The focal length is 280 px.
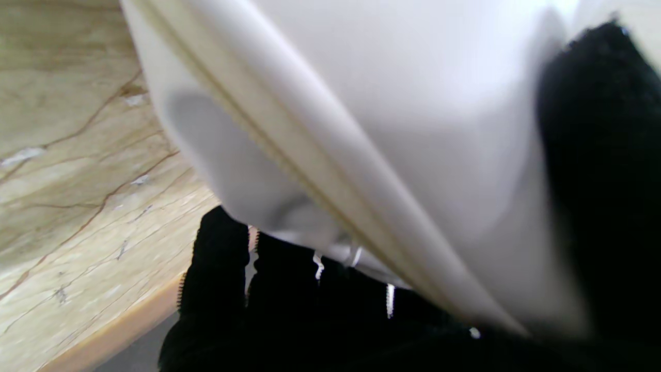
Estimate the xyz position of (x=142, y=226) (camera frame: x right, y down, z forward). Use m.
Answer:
(-0.125, 0.027, 0.187)

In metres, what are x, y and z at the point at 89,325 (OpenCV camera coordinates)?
(-0.239, 0.139, 0.275)

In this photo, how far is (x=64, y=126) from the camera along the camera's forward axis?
0.294 ft

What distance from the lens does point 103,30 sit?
75 mm

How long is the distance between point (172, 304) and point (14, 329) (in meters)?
0.205

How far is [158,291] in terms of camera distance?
36.3 cm

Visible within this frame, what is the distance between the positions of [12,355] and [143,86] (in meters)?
0.254

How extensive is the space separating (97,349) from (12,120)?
349mm

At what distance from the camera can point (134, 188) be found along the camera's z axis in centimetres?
14.6

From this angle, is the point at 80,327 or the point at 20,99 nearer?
the point at 20,99

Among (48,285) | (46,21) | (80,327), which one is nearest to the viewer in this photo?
(46,21)

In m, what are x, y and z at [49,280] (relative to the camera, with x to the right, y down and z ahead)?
(-0.160, 0.055, 0.158)

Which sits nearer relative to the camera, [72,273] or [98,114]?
[98,114]

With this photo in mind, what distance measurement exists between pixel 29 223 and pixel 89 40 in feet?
0.285

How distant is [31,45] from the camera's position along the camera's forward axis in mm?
66

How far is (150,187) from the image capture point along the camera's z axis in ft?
0.513

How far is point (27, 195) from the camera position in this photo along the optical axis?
0.100 m

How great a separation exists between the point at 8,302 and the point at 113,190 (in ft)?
0.293

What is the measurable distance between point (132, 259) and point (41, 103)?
18.2 cm

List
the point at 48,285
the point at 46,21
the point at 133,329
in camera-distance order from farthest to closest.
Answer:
the point at 133,329
the point at 48,285
the point at 46,21

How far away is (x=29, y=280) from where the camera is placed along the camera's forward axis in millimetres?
143

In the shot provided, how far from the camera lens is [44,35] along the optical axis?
0.218 ft

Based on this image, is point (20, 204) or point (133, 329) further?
point (133, 329)
